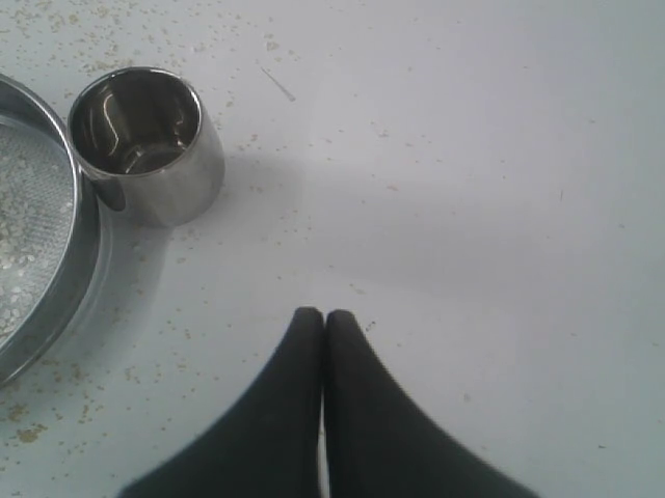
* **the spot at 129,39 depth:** 0.404m
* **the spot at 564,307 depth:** 0.320m
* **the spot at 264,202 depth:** 0.346m
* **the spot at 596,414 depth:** 0.294m
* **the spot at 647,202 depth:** 0.353m
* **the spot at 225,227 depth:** 0.337m
